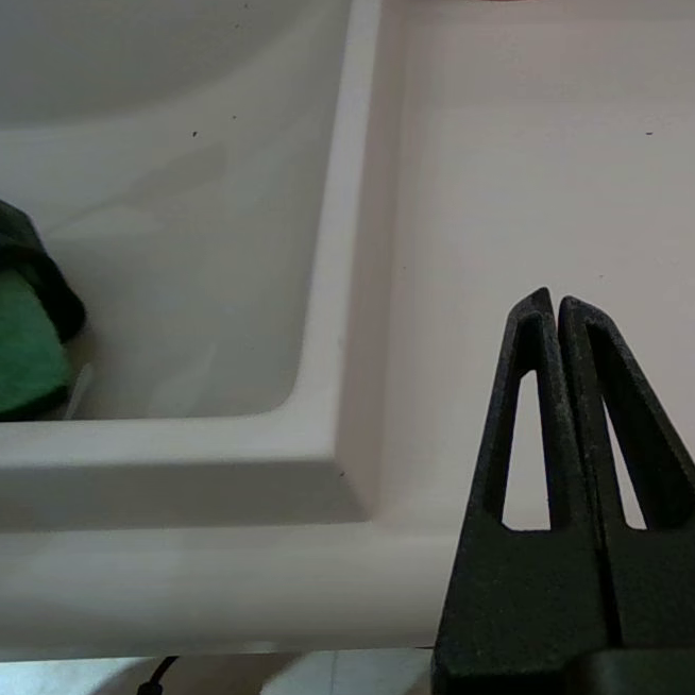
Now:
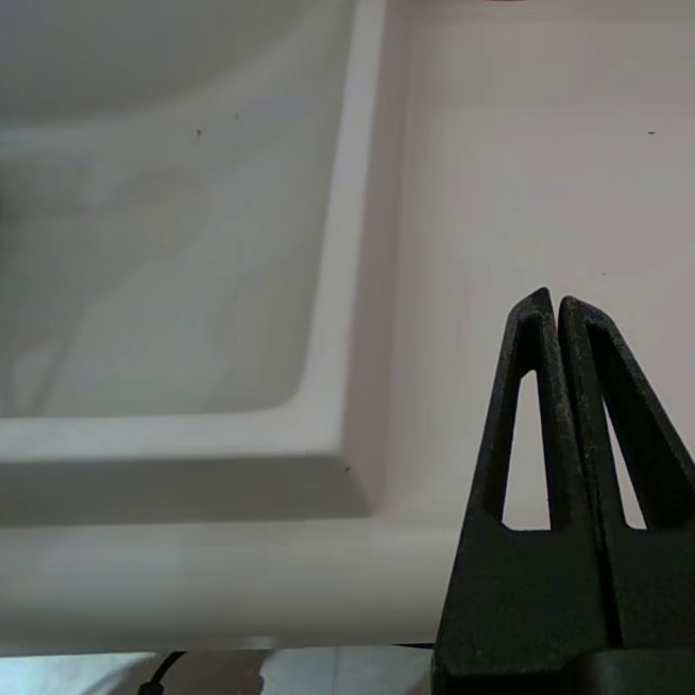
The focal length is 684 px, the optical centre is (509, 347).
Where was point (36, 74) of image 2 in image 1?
[31, 75]
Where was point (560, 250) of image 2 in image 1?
[557, 252]
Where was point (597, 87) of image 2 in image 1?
[594, 88]
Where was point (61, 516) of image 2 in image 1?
[54, 522]
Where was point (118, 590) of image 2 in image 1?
[112, 595]
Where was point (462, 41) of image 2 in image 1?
[459, 42]
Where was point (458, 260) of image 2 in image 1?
[454, 262]
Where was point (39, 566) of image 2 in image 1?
[33, 572]
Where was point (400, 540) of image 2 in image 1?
[395, 545]
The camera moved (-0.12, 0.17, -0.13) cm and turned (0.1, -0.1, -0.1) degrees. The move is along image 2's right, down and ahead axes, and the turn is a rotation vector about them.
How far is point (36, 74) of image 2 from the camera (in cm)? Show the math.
Same point in image 1: (31, 75)
Lens distortion: too large to triangulate
Depth: about 41.9 cm
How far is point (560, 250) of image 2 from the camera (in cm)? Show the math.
Same point in image 1: (557, 252)
Lens distortion: small
Corrected for the turn = (557, 252) rotated by (-0.1, 0.1, 0.1) degrees = (558, 253)
Shift in y = 253 - 250 = 3 px, too small to triangulate
Depth: about 31.6 cm
